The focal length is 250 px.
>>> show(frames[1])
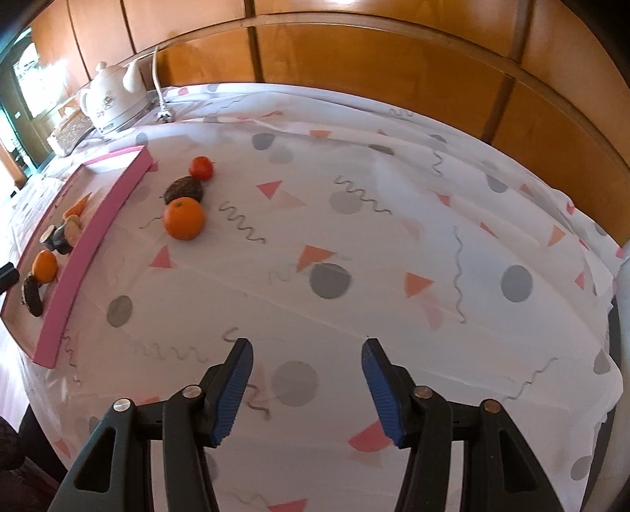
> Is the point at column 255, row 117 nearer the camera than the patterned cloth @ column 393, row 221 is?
Nope
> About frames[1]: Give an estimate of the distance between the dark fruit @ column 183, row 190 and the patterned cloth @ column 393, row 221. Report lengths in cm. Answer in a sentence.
distance from the dark fruit @ column 183, row 190 to the patterned cloth @ column 393, row 221 is roughly 20.3 cm
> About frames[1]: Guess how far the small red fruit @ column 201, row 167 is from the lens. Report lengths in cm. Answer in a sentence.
The estimated depth of the small red fruit @ column 201, row 167 from the camera is 24.1 cm.
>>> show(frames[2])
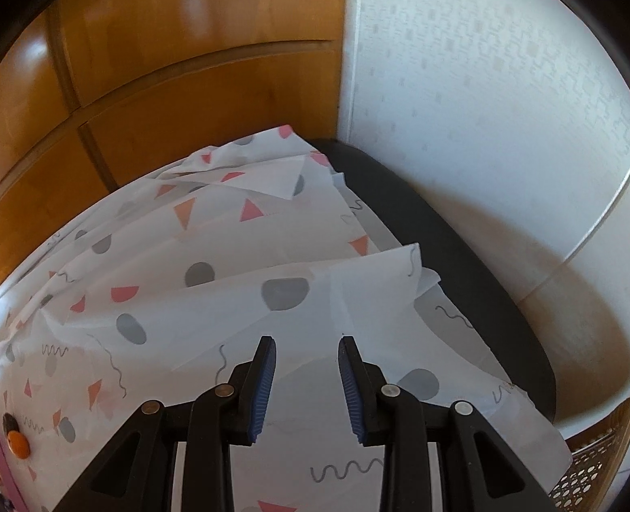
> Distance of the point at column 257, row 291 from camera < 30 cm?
Yep
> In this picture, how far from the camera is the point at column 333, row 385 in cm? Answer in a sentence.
In camera coordinates, the point at column 333, row 385 has a depth of 16.3 cm.
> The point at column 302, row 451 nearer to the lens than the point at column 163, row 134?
Yep
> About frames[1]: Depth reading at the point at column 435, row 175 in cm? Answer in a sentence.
In camera coordinates, the point at column 435, row 175 has a depth of 23.3 cm.
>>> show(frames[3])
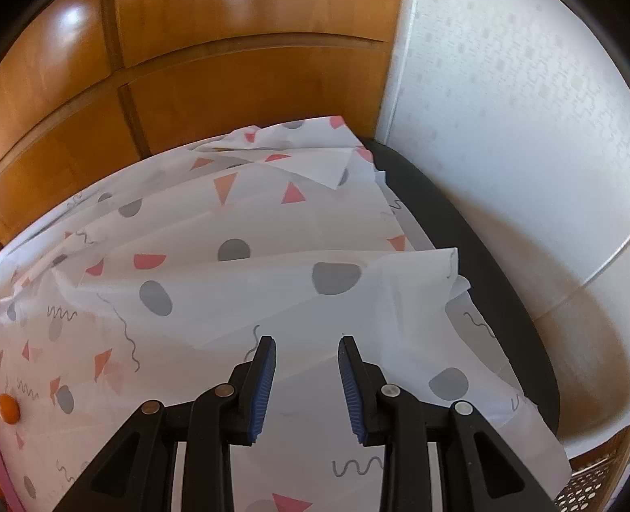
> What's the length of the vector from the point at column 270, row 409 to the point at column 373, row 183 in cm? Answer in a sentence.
Measured in 3D, the distance from the point at column 270, row 409 to the point at column 373, row 183 is 25.4 cm.
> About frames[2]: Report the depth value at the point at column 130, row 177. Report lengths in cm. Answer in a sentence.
From where the picture was taken, the point at column 130, row 177 is about 27.4 cm away.
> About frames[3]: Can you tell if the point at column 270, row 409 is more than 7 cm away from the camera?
Yep
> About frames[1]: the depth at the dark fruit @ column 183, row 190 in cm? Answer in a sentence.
Seen from the camera, the dark fruit @ column 183, row 190 lies at a depth of 21.6 cm.
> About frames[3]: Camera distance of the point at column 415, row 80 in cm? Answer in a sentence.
Measured from the camera, the point at column 415, row 80 is 29.6 cm away.
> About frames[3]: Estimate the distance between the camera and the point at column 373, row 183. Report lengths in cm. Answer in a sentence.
The picture puts the point at column 373, row 183 at a depth of 28.0 cm.
